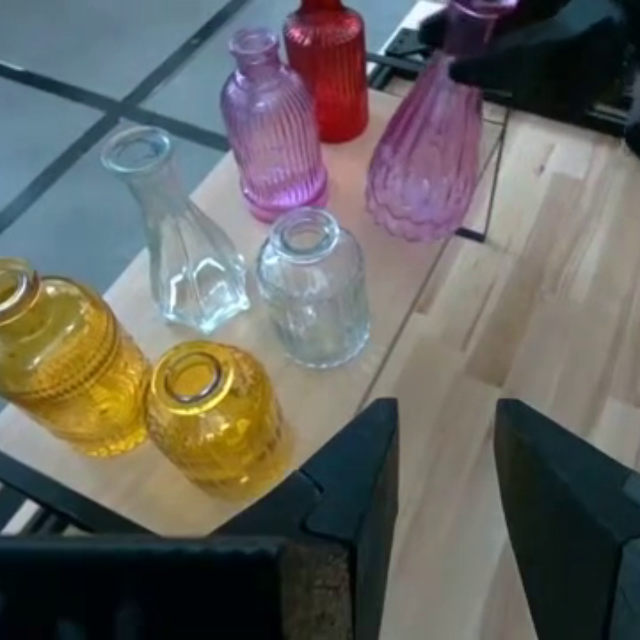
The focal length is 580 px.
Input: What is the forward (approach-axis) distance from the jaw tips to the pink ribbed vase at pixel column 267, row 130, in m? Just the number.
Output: 0.29
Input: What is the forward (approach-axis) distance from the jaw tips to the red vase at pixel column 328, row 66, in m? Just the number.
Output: 0.37
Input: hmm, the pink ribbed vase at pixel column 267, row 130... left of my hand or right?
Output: left
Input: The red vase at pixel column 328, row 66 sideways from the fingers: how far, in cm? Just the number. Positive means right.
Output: -7
